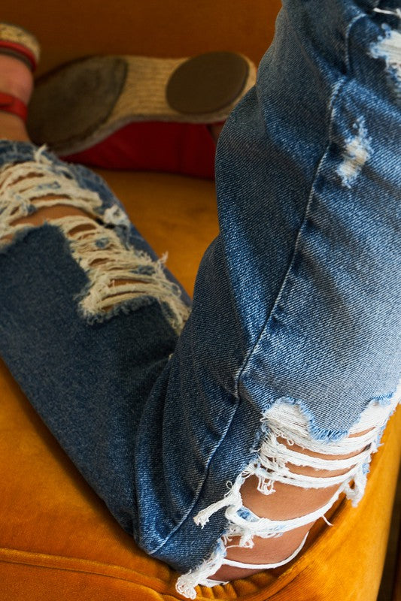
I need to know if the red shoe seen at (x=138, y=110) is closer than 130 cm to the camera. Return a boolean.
True

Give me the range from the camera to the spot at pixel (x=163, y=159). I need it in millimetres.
Roughly 964 mm

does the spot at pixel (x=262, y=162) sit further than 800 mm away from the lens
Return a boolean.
False

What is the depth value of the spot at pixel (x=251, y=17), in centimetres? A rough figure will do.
Roughly 101 cm

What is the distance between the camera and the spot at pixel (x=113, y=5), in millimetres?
Roughly 1050 mm

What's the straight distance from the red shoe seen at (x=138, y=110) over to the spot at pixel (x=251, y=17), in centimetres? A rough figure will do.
Roughly 17 cm

